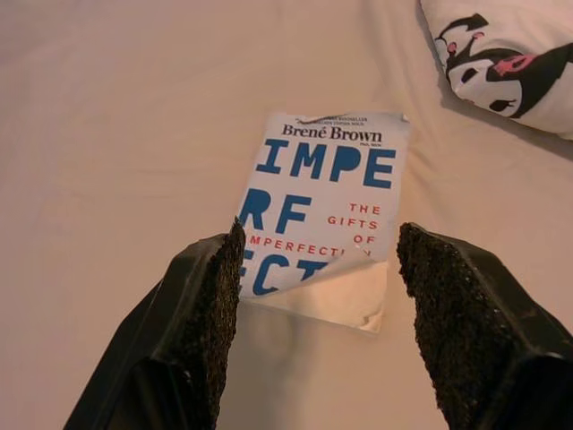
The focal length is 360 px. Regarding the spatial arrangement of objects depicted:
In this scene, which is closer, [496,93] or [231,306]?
[231,306]

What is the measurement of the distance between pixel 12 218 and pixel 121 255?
0.311 feet

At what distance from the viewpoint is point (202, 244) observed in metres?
0.086

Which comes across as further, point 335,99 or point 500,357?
point 335,99

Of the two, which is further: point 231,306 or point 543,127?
point 543,127

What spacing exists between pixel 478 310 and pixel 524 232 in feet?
0.683

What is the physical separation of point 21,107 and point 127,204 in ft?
0.485

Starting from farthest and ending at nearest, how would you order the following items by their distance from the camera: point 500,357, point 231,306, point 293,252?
point 293,252
point 231,306
point 500,357

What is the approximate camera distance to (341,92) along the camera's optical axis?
0.290m

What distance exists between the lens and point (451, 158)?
0.858ft

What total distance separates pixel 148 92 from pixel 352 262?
0.222 meters

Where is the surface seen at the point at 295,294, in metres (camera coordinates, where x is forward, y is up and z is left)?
(0.224, -0.053, -0.005)

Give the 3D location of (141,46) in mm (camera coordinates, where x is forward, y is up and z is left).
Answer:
(330, 150, 135)

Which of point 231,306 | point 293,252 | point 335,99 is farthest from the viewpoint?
point 335,99

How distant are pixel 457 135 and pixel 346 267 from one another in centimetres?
13.4

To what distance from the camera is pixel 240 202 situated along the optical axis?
0.834ft

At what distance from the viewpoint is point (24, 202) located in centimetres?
27.2

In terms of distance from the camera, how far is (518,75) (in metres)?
0.242

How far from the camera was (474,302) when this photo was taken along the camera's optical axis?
0.068 metres

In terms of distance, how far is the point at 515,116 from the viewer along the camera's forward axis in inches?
10.14

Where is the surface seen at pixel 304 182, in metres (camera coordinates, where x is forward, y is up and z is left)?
(0.254, 0.019, -0.012)

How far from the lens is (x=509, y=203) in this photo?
0.246 meters

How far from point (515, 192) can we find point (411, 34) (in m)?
0.160
